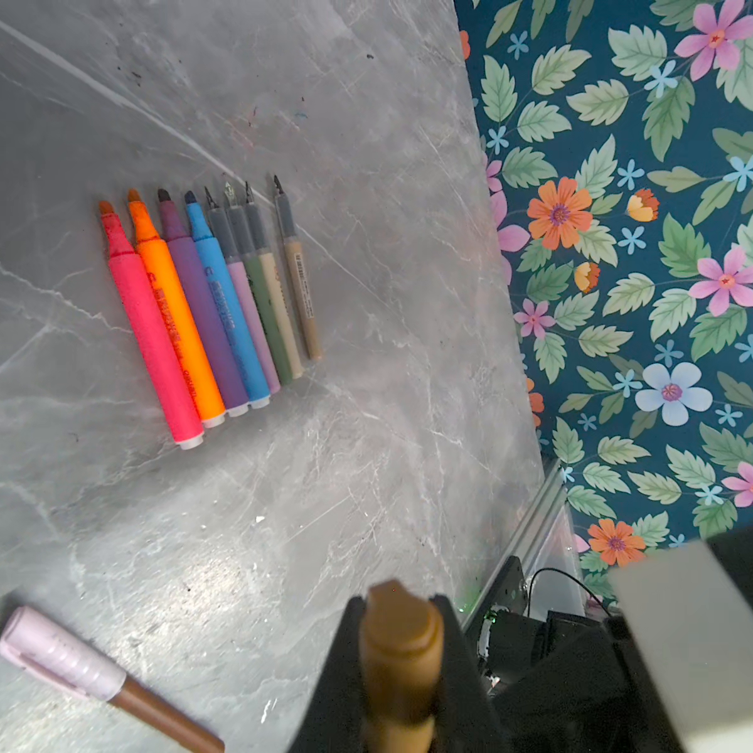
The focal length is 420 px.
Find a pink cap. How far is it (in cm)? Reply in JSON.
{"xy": [40, 647], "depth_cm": 17.9}
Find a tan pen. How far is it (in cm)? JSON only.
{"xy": [295, 257], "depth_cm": 29.6}
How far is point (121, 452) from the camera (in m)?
0.217
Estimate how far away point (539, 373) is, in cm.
69.0
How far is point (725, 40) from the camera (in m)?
0.445
